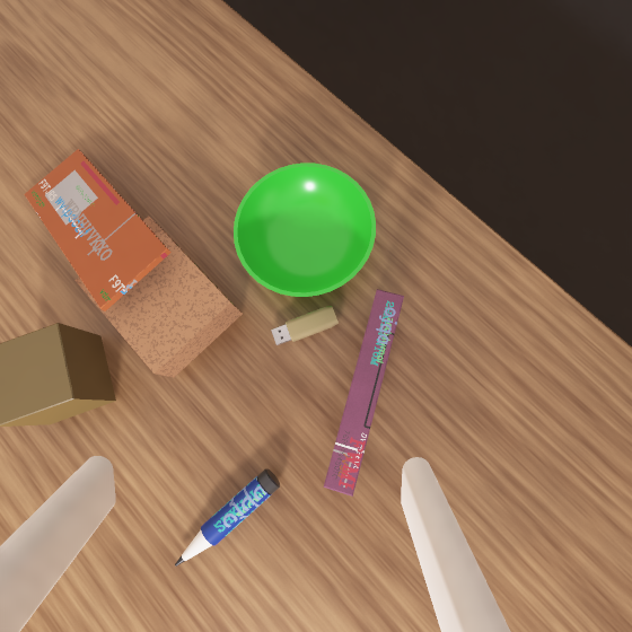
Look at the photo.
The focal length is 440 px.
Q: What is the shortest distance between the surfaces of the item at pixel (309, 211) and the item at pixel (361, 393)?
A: 2.3 centimeters
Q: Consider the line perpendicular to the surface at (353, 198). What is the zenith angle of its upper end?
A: 59°
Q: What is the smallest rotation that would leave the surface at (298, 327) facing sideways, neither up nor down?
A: 89°
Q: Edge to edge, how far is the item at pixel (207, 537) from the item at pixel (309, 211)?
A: 12.0 centimeters
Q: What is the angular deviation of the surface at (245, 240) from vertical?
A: 30°
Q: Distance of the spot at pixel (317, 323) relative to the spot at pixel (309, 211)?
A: 9.1 centimeters
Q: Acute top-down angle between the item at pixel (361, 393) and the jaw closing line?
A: 74°
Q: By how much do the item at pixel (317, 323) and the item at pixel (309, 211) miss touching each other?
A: 1.4 centimeters
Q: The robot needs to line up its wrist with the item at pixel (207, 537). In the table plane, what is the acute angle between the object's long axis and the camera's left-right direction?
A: 41°
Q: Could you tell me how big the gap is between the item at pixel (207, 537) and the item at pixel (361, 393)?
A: 3.4 centimeters
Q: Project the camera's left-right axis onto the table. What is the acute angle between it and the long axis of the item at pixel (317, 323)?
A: 20°
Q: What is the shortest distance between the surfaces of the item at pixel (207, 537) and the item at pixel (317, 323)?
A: 8.6 centimeters
